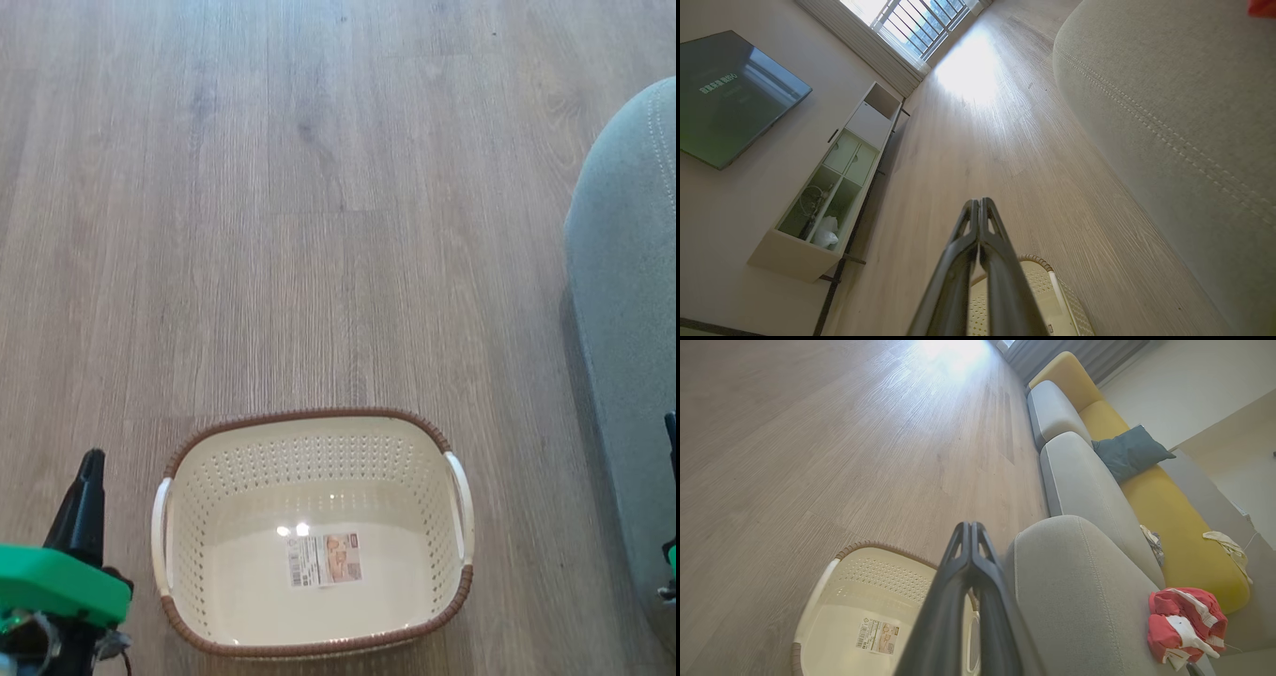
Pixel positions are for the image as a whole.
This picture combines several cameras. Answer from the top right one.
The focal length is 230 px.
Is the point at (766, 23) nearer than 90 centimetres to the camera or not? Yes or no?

no

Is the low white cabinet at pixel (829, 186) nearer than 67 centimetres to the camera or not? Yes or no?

no

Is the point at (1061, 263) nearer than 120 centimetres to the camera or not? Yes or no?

yes

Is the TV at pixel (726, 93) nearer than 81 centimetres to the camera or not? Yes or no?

no

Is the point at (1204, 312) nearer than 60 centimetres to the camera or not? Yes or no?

yes

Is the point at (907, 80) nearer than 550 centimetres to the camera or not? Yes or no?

yes

